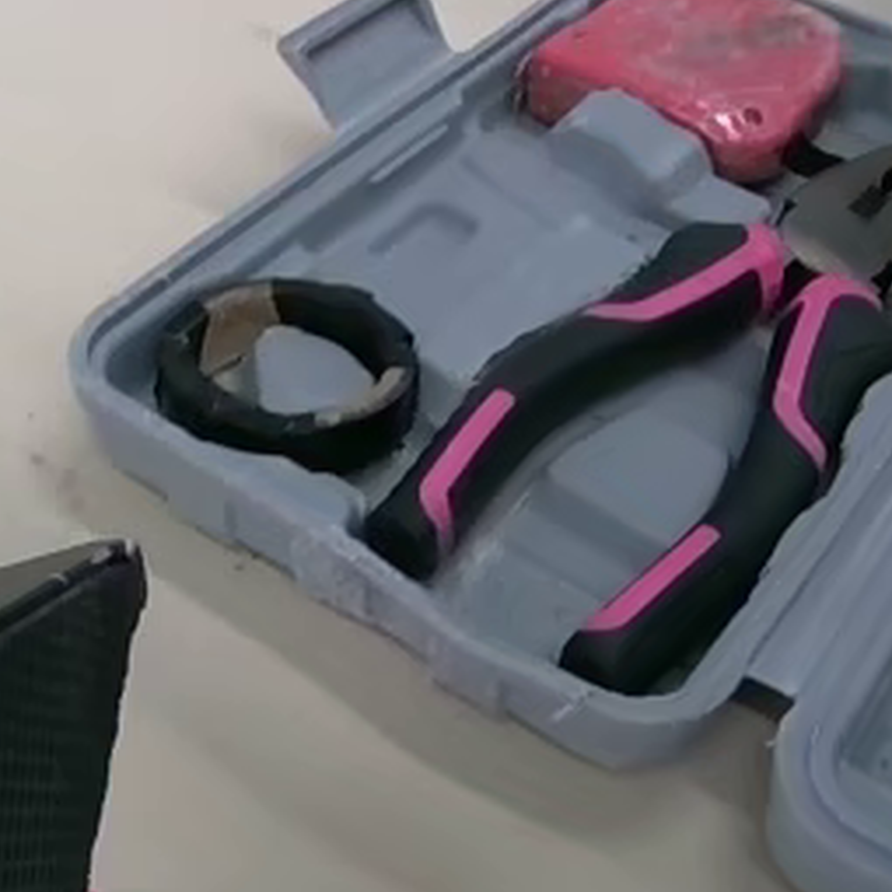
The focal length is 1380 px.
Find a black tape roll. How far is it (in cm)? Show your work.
Position in the image: (218, 327)
Edges: (159, 376), (418, 376)
Span in pixels = 418 - 159 = 259 px
Real span ≈ 4.2 cm
Depth = focal length * real span / span in pixels = 1380 * 4.2 / 259 = 22.4 cm
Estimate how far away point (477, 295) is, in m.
0.257
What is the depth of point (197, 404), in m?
0.221
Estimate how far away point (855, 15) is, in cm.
32.6
